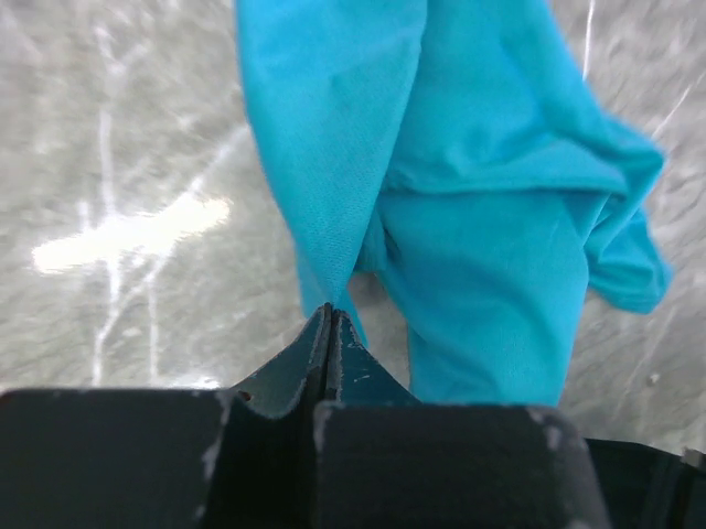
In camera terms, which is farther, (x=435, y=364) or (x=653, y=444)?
(x=653, y=444)

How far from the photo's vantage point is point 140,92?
0.24 meters

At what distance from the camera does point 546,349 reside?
225 mm

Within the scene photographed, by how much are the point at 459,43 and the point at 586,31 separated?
10.7cm

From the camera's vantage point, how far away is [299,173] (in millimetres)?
203

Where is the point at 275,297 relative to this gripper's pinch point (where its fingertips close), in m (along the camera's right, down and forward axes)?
(-0.039, 0.000, 0.106)

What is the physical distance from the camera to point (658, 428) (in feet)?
1.01

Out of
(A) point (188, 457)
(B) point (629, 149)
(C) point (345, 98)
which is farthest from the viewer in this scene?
(B) point (629, 149)

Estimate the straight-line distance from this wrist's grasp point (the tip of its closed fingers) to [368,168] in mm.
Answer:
85

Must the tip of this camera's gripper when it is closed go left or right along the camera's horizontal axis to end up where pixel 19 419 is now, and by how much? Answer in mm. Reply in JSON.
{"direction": "left", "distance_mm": 19}

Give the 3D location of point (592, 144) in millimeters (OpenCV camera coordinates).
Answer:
(145, -74, 257)

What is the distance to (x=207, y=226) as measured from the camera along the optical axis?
0.810 feet

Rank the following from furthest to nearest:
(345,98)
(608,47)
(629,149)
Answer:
(608,47), (629,149), (345,98)

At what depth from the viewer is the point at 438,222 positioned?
24.0 cm

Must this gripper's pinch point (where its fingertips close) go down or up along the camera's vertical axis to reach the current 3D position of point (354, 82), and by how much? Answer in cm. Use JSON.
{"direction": "up", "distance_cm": 11.1}

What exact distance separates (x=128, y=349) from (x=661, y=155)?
339 mm

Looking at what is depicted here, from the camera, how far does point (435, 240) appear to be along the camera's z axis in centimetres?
23.8

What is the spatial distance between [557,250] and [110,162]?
24.8 cm

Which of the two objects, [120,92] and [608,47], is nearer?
[120,92]

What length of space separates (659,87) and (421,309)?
0.771ft

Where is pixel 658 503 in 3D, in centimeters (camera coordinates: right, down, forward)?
(14.8, 11.4, 20.6)

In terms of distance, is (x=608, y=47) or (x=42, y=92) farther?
(x=608, y=47)

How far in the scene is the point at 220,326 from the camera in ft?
0.82

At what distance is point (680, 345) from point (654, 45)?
0.21 meters

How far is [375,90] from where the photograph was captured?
0.709ft

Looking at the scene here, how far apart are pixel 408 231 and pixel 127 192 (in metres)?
0.16

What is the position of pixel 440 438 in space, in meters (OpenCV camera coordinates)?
(0.007, 0.013, 0.032)
